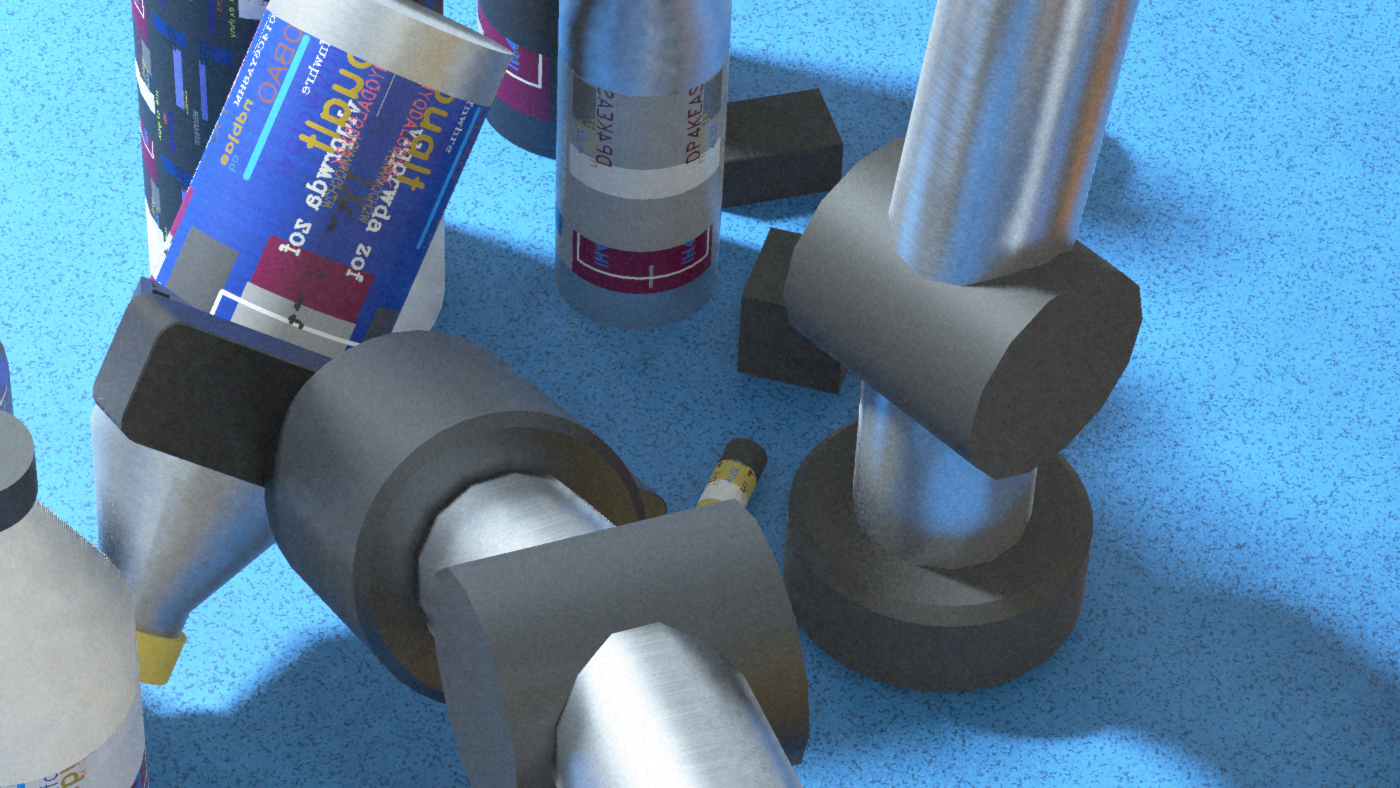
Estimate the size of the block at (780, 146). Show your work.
Real size: about 3.7 cm
Opposite edges: (724, 155), (840, 137)
Apparent size = sqrt((840 - 724)^2 + (155 - 137)^2) = 117 px
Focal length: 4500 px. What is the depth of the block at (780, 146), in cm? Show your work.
Depth = focal length * real size / apparent size = 4500 * 3.7 / 117 = 142.3 cm
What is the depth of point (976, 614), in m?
1.227
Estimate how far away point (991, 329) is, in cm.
115.7
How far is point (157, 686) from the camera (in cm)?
124.2
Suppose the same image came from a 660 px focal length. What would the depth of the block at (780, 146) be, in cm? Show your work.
Depth = focal length * real size / apparent size = 660 * 3.7 / 117 = 20.9 cm
